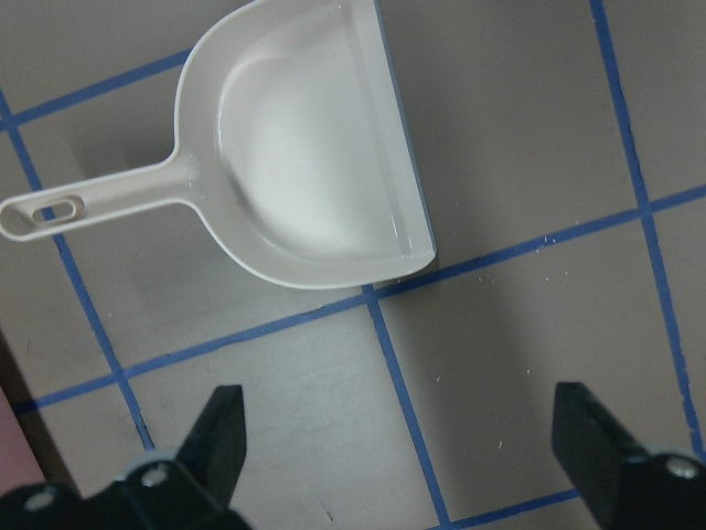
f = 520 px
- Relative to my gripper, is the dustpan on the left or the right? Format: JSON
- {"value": "left"}
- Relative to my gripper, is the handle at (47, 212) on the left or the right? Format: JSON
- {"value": "left"}
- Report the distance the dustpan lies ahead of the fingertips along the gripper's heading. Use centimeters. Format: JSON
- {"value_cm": 27.9}
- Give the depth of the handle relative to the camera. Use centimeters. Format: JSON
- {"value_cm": 37.3}
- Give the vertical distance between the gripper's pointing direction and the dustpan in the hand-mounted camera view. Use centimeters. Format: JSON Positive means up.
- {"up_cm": 6.6}
